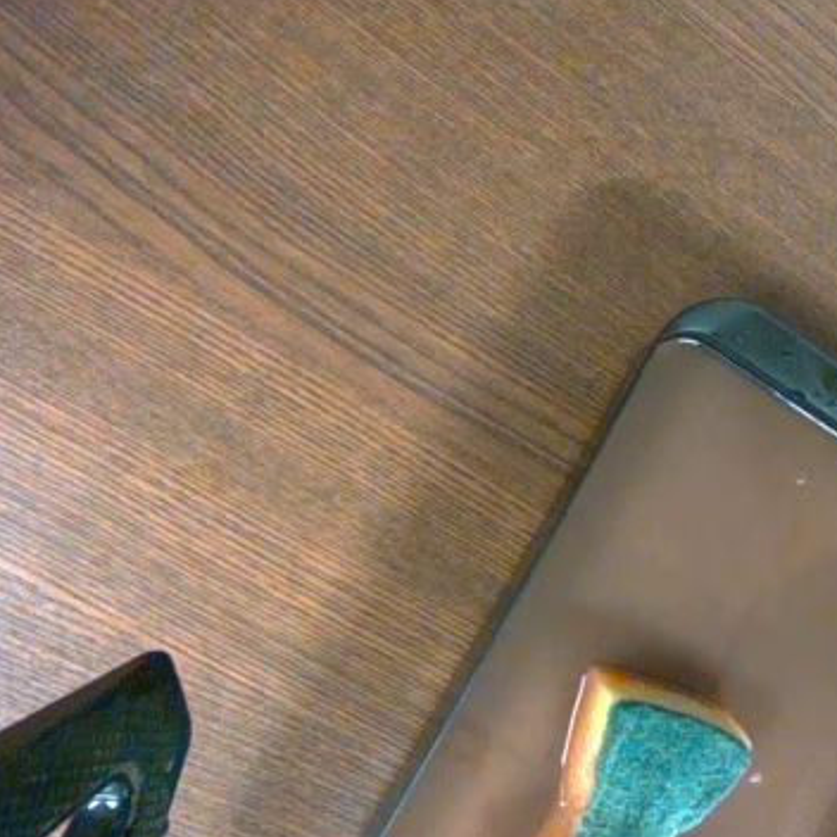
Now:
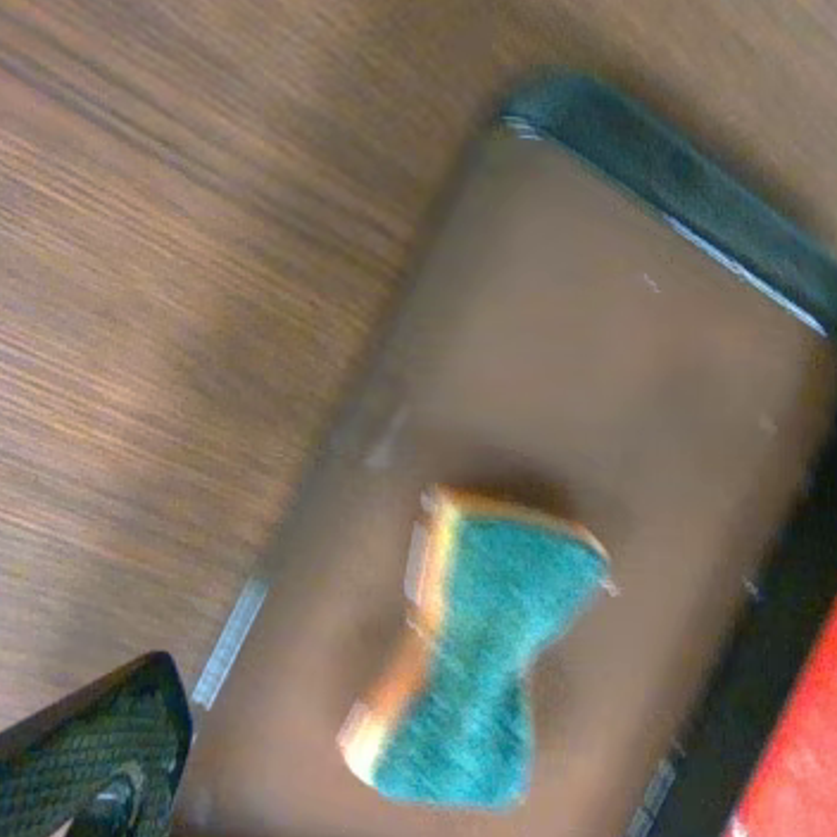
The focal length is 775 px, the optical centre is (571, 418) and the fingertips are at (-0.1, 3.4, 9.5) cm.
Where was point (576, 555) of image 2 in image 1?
[723, 745]
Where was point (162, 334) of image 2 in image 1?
[364, 514]
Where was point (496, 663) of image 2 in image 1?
out of view
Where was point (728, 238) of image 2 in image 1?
out of view
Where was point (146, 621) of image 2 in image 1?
[324, 776]
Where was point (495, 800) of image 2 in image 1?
out of view
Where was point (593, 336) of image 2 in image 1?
[746, 530]
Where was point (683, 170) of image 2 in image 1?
[836, 383]
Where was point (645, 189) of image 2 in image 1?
[799, 397]
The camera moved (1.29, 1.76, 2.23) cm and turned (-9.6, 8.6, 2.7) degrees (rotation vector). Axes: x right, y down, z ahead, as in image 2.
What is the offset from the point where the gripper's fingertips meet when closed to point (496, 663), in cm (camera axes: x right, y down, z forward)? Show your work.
Same point in image 1: out of view, so can't triangulate
Depth by eye ≈ 23.8 cm
Right of the camera = (x - centre x) * depth / focal length = (496 - 571) * 23.8 / 775 = -2.3 cm
Down from the camera = (y - centre y) * depth / focal length = (663 - 418) * 23.8 / 775 = 7.5 cm
From the fingertips = (right, down, depth) - fingertips = (-2.3, 7.5, 23.8) - (-0.1, 3.4, 9.5) = (-2.2, 4.1, 14.3) cm
Would the fingertips close on that exact spot? no
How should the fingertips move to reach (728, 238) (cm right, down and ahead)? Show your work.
Same point in image 1: out of view, so can't triangulate
Depth by eye ≈ 26.4 cm
Right of the camera = (x - centre x) * depth / focal length = (728 - 571) * 26.4 / 775 = 5.3 cm
Down from the camera = (y - centre y) * depth / focal length = (238 - 418) * 26.4 / 775 = -6.1 cm
From the fingertips = (right, down, depth) - fingertips = (5.3, -6.1, 26.4) - (-0.1, 3.4, 9.5) = (5.4, -9.5, 16.9) cm
Would the fingertips close on that exact spot? no
